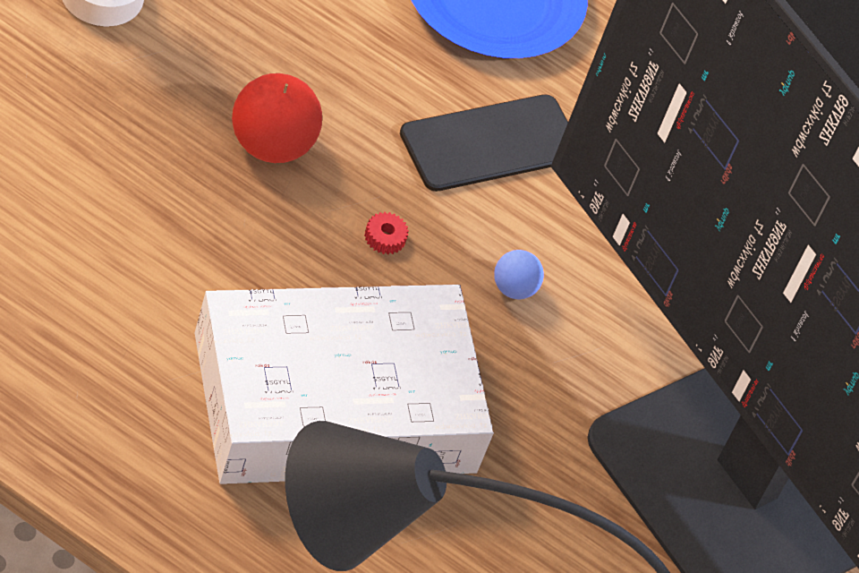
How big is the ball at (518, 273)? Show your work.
Actual size ≈ 4.2 cm
Edges: (518, 250), (518, 298)
Size in pixels = 298 - 250 = 48 px
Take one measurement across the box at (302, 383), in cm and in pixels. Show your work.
Actual size ≈ 22.8 cm
Edges: (204, 388), (480, 376)
Size in pixels = √((480 - 204)² + (388 - 376)²) = 276 px
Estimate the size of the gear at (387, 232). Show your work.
Actual size ≈ 3.7 cm
Edges: (366, 226), (406, 239)
Size in pixels = √((406 - 366)² + (239 - 226)²) = 42 px
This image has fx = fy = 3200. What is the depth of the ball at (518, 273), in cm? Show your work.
Distance = focal length · actual size / size in pixels = 3200 · 4.2 / 48 = 280.0 cm
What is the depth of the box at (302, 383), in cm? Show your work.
Distance = focal length · actual size / size in pixels = 3200 · 22.8 / 276 = 264.3 cm
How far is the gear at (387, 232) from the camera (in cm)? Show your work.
Distance = focal length · actual size / size in pixels = 3200 · 3.7 / 42 = 281.9 cm
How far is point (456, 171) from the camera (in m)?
2.85
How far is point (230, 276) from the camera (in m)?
2.74
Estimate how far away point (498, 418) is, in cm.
271.0
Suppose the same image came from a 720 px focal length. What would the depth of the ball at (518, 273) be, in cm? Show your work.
Distance = focal length · actual size / size in pixels = 720 · 4.2 / 48 = 63.0 cm
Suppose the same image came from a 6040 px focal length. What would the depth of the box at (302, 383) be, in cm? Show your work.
Distance = focal length · actual size / size in pixels = 6040 · 22.8 / 276 = 499.0 cm
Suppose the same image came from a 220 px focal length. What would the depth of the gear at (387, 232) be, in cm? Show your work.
Distance = focal length · actual size / size in pixels = 220 · 3.7 / 42 = 19.4 cm
